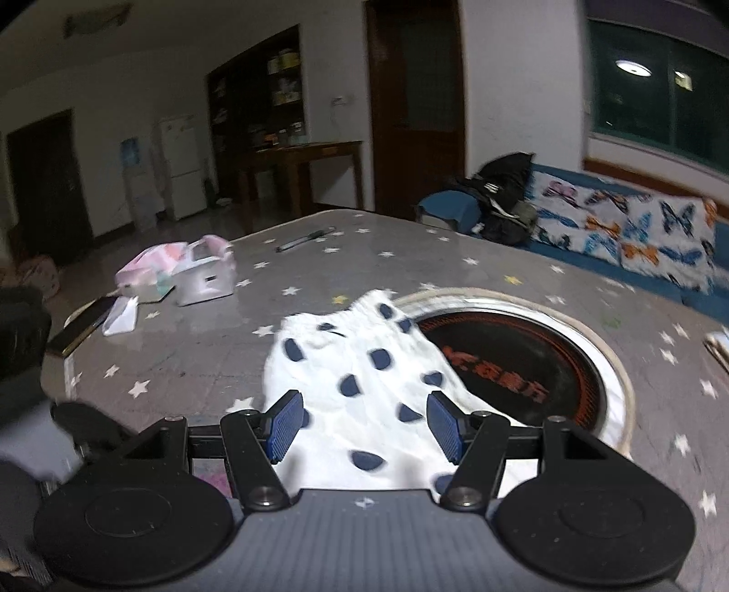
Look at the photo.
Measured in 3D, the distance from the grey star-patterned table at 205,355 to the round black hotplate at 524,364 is 33.3 centimetres.
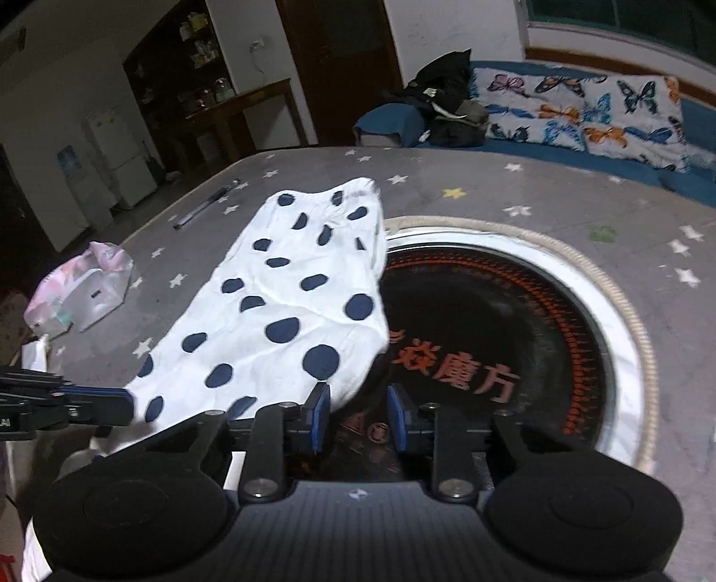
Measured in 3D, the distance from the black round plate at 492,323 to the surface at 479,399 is 5.7 centimetres.
